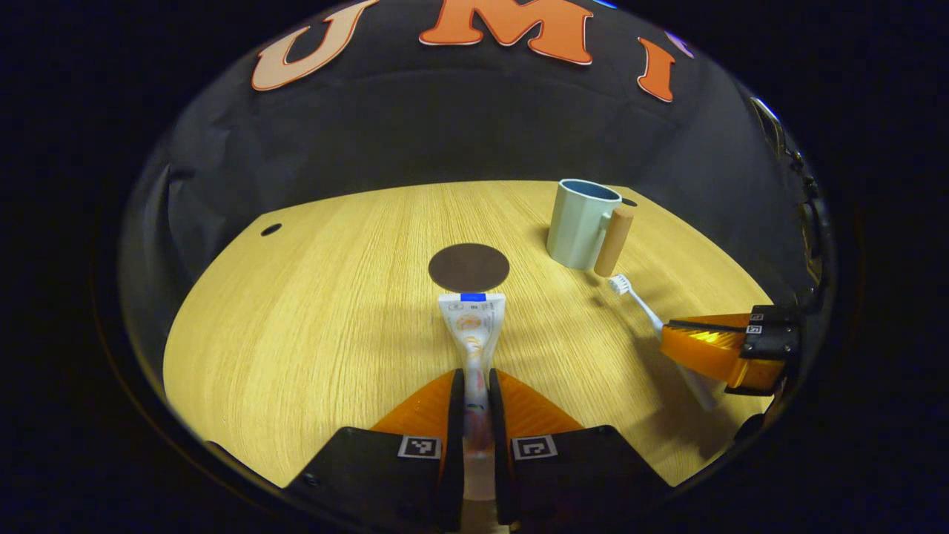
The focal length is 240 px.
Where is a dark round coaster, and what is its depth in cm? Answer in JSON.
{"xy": [469, 268], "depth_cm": 27.2}
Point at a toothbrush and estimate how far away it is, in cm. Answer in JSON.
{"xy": [620, 286], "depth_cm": 19.7}
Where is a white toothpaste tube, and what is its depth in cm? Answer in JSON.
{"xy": [472, 310], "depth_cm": 16.1}
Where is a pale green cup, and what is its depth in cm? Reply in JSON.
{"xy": [588, 201], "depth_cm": 21.3}
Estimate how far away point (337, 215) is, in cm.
38.2
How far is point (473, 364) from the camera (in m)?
0.132
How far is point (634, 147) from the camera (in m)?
0.476
